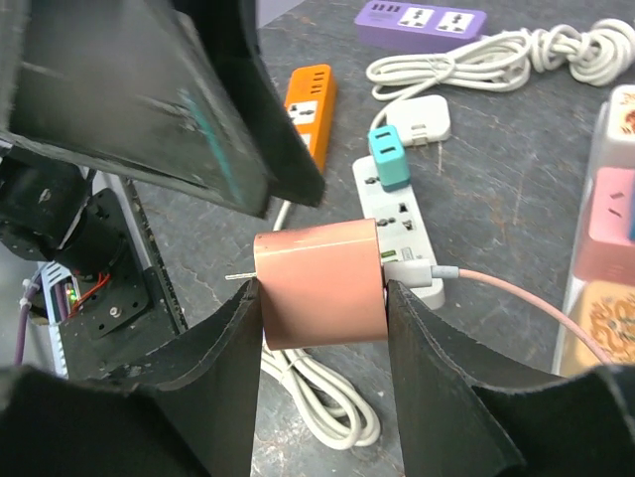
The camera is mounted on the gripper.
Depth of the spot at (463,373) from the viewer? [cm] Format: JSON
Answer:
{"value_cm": 7.1}
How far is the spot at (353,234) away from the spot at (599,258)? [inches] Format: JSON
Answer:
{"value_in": 8.7}
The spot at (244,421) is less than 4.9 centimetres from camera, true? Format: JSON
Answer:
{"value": false}
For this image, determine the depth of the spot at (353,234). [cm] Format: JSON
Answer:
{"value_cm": 14.0}
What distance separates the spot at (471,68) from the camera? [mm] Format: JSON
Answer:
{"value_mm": 445}
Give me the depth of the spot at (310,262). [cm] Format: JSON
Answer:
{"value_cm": 14.1}
